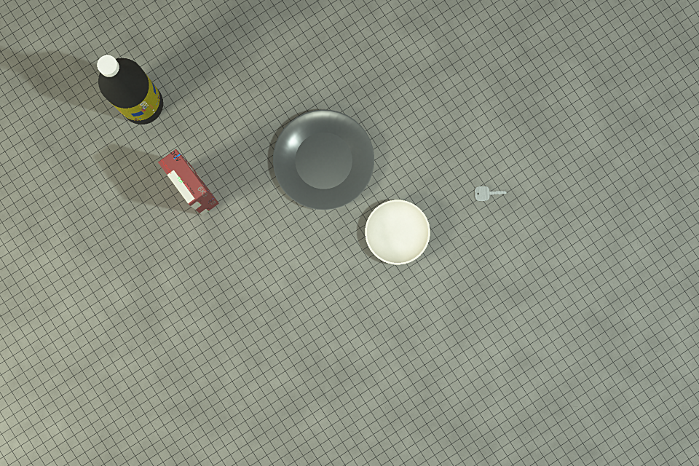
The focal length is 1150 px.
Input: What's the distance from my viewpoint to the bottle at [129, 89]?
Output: ~6.0 feet
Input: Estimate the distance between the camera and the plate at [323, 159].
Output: ~6.7 feet
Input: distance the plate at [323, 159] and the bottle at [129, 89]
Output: ~1.2 feet
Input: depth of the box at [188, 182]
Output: ~6.1 feet
